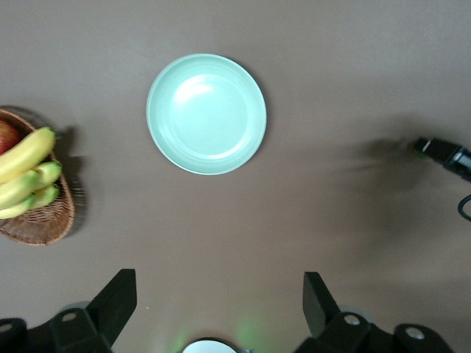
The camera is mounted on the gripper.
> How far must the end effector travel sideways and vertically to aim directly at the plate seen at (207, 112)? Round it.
left: 4 centimetres, up: 15 centimetres
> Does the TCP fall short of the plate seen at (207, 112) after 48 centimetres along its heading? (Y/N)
N
